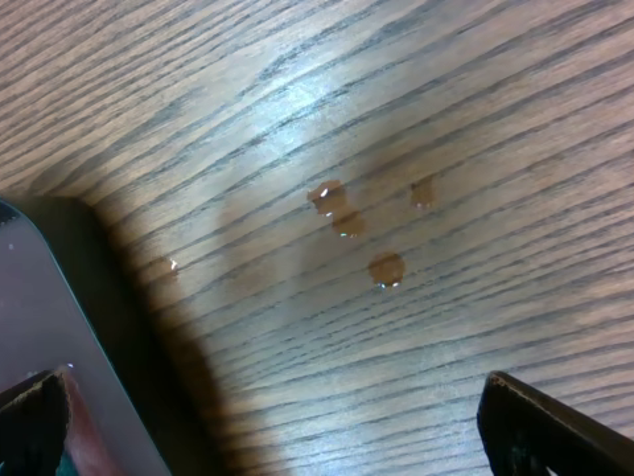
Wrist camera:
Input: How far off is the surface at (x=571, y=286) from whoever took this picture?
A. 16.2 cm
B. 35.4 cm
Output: A. 16.2 cm
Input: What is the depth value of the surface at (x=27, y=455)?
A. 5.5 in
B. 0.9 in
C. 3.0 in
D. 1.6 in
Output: C. 3.0 in
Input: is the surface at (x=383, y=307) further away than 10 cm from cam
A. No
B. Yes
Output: B. Yes
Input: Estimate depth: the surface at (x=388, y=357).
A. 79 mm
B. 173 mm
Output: B. 173 mm
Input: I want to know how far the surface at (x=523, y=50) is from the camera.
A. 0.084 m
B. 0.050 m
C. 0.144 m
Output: C. 0.144 m
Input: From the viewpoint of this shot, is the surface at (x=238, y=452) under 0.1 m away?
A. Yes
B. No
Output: B. No
